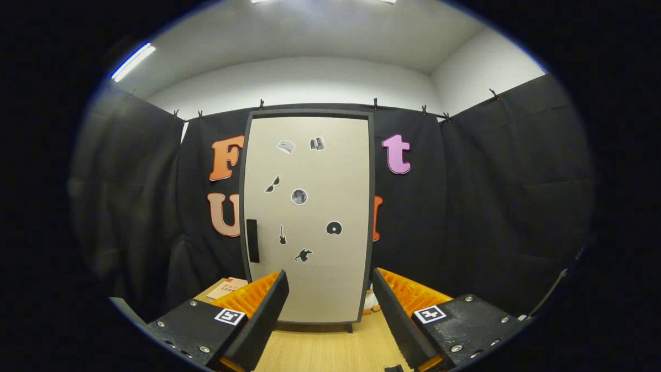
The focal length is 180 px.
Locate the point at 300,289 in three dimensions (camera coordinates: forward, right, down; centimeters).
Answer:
(46.6, -9.2, 36.5)

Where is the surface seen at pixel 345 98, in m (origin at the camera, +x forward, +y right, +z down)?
(1.642, 0.148, -1.022)

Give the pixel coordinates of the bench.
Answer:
(324, 353)

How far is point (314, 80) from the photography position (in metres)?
1.655

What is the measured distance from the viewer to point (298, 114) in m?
0.509

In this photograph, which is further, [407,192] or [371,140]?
[407,192]

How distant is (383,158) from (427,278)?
1159 mm

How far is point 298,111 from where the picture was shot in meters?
0.510

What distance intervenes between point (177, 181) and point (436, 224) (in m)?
2.164

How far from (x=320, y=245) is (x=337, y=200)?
15.1cm

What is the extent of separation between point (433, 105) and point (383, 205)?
158.9cm

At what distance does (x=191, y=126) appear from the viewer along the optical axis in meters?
1.231

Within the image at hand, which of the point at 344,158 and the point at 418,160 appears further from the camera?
the point at 418,160

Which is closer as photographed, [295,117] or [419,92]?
[295,117]

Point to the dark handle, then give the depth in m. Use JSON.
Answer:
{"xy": [252, 241], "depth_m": 0.449}

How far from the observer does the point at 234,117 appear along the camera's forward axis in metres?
1.257

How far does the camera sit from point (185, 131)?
1.216 m

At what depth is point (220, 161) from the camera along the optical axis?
3.799 feet

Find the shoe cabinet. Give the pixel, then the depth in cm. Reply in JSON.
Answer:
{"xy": [308, 218], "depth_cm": 48.5}

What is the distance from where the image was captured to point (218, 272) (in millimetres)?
1055
